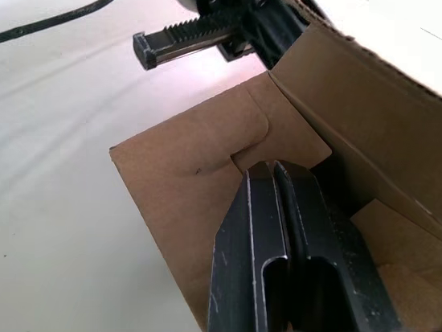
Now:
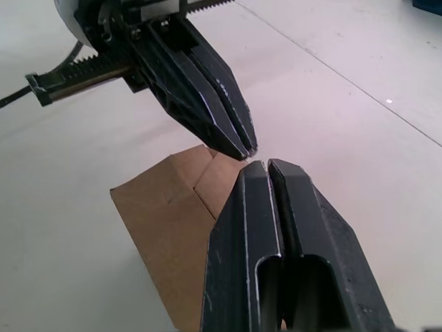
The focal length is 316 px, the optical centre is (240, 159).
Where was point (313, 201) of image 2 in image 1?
on the gripper
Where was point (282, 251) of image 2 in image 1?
on the gripper
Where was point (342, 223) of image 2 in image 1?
on the gripper
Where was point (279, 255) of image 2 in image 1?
on the gripper
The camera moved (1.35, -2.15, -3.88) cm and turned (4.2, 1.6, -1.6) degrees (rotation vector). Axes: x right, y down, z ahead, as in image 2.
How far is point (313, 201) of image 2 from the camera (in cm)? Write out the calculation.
Same point in image 1: it moves with the camera, so can't triangulate
Depth: about 7.2 cm
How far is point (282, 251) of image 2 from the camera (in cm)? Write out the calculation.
Same point in image 1: it moves with the camera, so can't triangulate
Depth: about 6.2 cm
